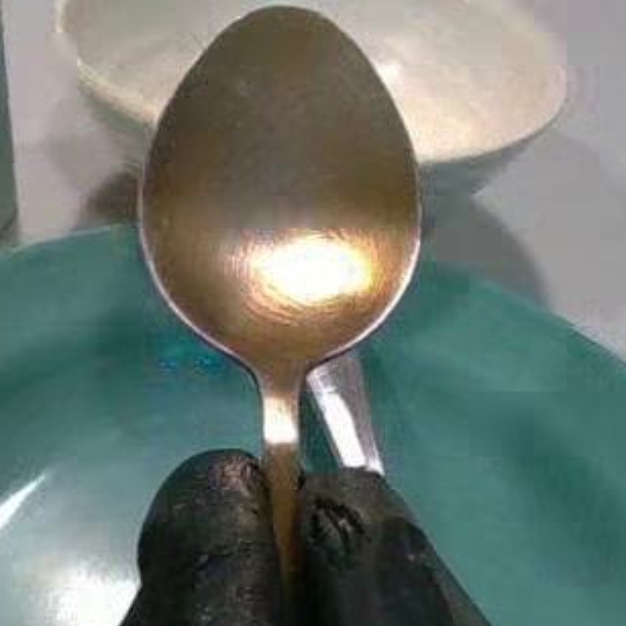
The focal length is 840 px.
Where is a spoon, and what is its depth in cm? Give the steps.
Pixel: (278, 188)
Opposite edges: (193, 327), (418, 227)
Apparent size = √((418 - 193)² + (327 - 227)²) = 246 px
True size ≈ 3.6 cm
Depth = focal length · true size / apparent size = 840 · 3.6 / 246 = 12.3 cm
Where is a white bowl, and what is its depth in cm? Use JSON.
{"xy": [474, 72], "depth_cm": 28.2}
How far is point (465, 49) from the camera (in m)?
0.287
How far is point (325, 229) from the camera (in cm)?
12.2
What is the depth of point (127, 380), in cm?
21.3
